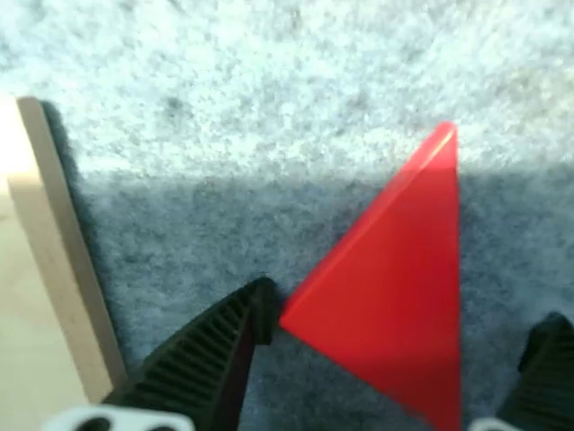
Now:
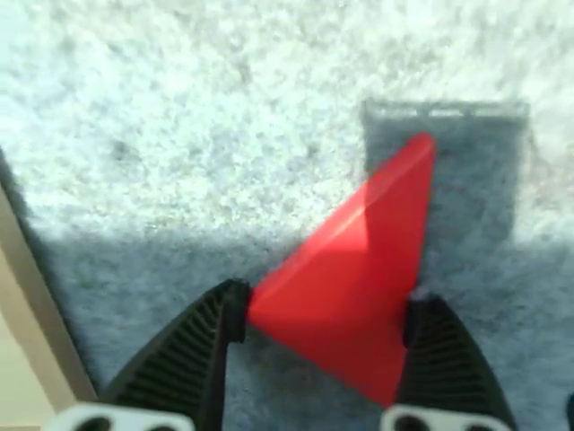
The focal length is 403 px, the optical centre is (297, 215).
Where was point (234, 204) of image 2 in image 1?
[283, 159]
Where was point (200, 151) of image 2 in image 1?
[250, 102]
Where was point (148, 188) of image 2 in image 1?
[198, 145]
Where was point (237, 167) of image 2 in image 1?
[286, 118]
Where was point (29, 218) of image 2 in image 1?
[79, 185]
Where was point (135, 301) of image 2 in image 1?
[181, 275]
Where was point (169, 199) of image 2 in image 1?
[218, 157]
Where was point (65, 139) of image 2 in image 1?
[120, 98]
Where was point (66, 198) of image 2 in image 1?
[118, 162]
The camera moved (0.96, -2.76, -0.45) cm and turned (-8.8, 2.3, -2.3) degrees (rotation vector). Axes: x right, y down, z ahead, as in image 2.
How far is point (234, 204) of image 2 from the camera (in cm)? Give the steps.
Match in image 1: (283, 159)
Lens distortion: small
With the camera's turn undone = (283, 159) rotated by (8.8, -2.3, 2.3) degrees = (270, 93)
Parallax in y = 93 − 204 = -111 px
Pixels from centre = 93 − 215 = -122 px
Depth = (focal length × move down − pixels from centre × move ahead) ÷ parallax = (403 × (-2.76) − (-122) × (-0.45)) ÷ (-111) = (-1112.28 − 54.9) ÷ (-111) = -1167.18 ÷ (-111) = 10.5 cm
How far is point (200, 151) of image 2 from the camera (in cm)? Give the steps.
Match in image 1: (250, 102)
Lens distortion: small
With the camera's turn undone = (250, 102) rotated by (8.8, -2.3, 2.3) degrees = (236, 29)
Parallax in y = 29 − 151 = -122 px
Pixels from centre = 29 − 215 = -186 px
Depth = (focal length × move down − pixels from centre × move ahead) ÷ parallax = (403 × (-2.76) − (-186) × (-0.45)) ÷ (-122) = (-1112.28 − 83.7) ÷ (-122) = -1195.98 ÷ (-122) = 9.8 cm
